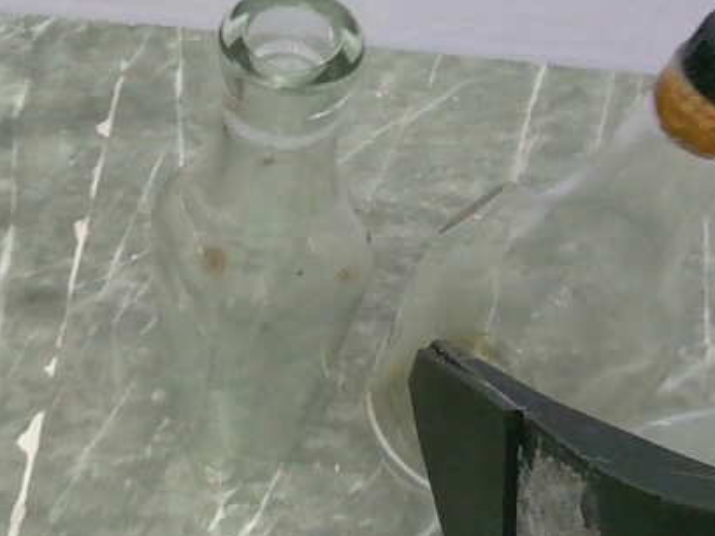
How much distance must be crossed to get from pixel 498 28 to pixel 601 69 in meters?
0.076

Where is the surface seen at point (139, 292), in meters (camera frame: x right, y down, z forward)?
(-0.118, 0.013, 0.397)

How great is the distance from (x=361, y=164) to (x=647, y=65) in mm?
211

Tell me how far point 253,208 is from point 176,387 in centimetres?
21.4

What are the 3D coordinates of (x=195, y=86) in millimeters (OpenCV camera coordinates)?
(-103, -115, 473)

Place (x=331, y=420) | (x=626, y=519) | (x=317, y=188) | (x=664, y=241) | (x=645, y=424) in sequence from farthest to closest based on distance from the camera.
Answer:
(x=645, y=424)
(x=331, y=420)
(x=664, y=241)
(x=317, y=188)
(x=626, y=519)

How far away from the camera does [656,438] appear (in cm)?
40.8

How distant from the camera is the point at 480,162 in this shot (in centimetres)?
48.0

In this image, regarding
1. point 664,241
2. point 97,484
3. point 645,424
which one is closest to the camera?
point 664,241

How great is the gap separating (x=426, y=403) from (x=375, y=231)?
0.301 meters

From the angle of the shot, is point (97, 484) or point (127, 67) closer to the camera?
point (97, 484)

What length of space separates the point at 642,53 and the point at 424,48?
0.459 feet

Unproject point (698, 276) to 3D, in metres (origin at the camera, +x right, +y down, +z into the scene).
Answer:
(0.187, 0.005, 0.465)

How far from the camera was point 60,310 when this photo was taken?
15.12 inches

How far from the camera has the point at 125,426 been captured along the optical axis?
1.186 feet

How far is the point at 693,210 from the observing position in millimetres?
212

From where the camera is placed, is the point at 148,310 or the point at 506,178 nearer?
the point at 148,310

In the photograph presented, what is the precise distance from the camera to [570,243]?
23.6 centimetres

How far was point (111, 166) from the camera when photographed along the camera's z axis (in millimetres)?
433

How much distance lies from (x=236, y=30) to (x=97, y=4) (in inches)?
15.13

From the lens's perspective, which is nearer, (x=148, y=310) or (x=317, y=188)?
(x=317, y=188)

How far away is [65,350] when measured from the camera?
37.4cm

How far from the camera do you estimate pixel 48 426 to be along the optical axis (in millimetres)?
353
